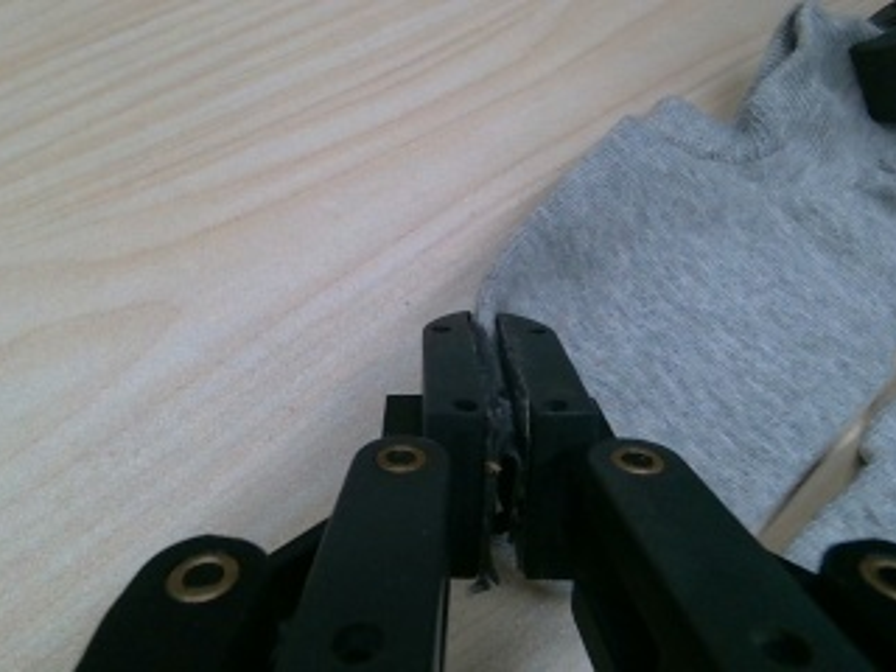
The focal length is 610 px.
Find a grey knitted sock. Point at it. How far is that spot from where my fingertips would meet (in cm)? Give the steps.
Where the fingertips would meet: at (486, 376), depth ≈ 11.4 cm
Grey knitted sock: at (740, 253), depth ≈ 13.0 cm
Forward = object depth - fingertip depth = 13.0 - 11.4 = 1.6 cm
Right of the fingertips ≈ 5.6 cm
Down from the fingertips ≈ -2.5 cm
Distance = sqrt(forward^2 + right^2 + down^2) = sqrt(1.6^2 + 5.6^2 + (-2.5)^2) = 6.3 cm
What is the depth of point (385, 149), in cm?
14.8
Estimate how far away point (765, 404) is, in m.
0.108
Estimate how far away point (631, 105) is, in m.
0.164
